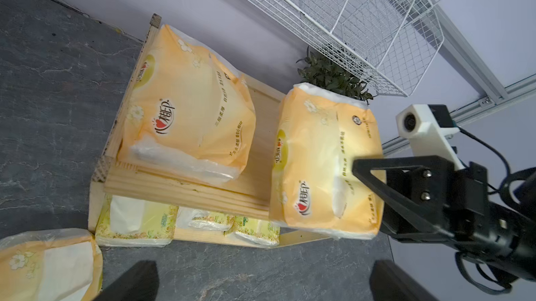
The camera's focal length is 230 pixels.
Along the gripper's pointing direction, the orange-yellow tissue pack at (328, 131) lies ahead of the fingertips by 140 millimeters.
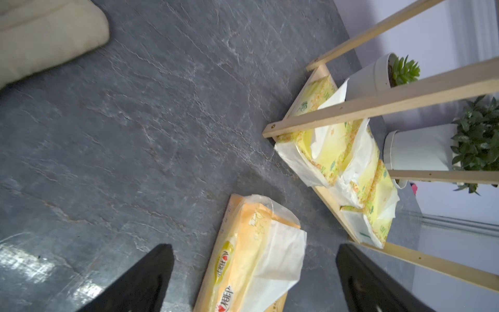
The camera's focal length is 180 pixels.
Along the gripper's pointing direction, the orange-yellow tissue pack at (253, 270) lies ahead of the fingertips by 48 millimeters.
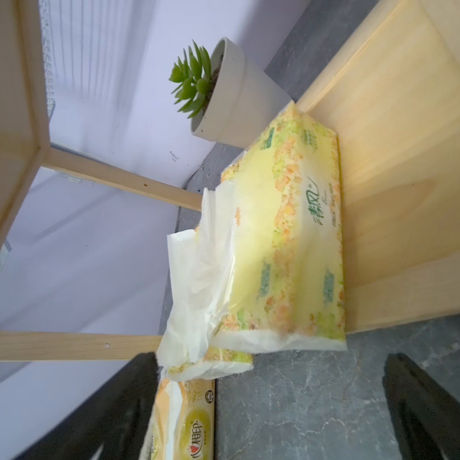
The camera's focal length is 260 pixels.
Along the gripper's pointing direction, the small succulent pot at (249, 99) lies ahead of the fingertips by 209 millimeters.
